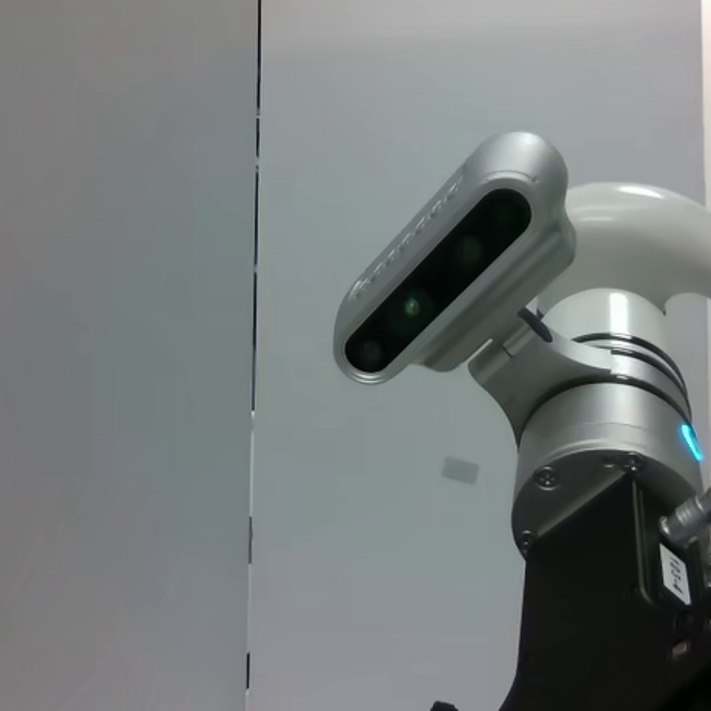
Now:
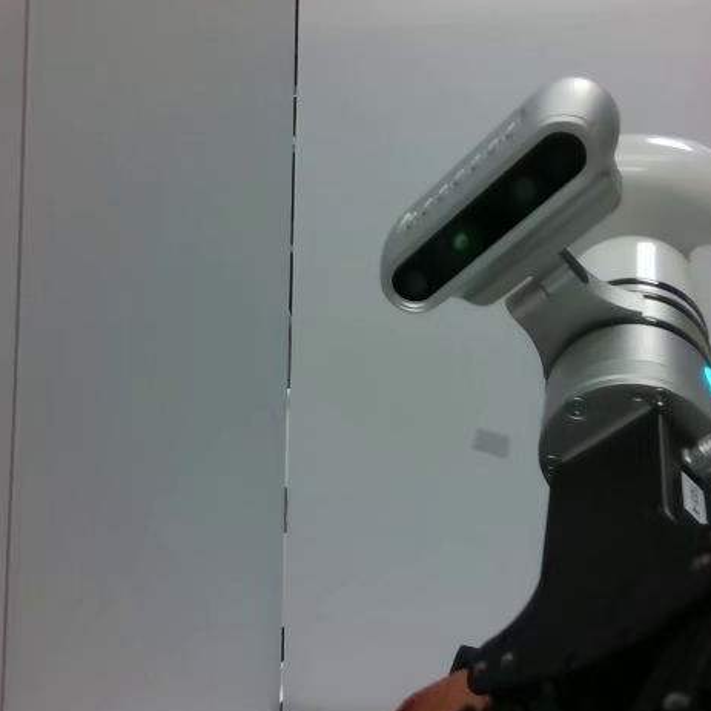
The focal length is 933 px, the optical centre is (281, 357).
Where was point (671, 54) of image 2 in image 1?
[637, 80]
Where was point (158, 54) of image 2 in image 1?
[119, 75]
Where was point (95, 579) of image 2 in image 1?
[50, 619]
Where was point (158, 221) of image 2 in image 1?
[119, 246]
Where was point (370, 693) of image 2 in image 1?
out of view
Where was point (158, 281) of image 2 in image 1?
[118, 308]
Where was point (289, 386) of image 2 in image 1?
[254, 412]
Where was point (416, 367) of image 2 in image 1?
[384, 394]
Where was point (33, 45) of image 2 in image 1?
out of view
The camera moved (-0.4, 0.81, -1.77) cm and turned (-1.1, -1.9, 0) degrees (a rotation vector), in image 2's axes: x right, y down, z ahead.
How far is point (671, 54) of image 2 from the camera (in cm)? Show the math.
Same point in image 1: (637, 80)
Lens distortion: small
With the camera's turn undone = (637, 80) rotated by (1.1, 1.9, 0) degrees = (675, 57)
Disparity in x = 675 - 671 = 4 px, too small to triangulate
Depth: about 81.6 cm
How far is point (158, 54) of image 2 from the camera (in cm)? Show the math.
Same point in image 1: (119, 75)
Lens distortion: small
With the camera's turn undone = (119, 75) rotated by (1.1, 1.9, 0) degrees = (150, 57)
Disparity in x = 150 - 158 = -8 px, too small to triangulate
Depth: about 71.1 cm
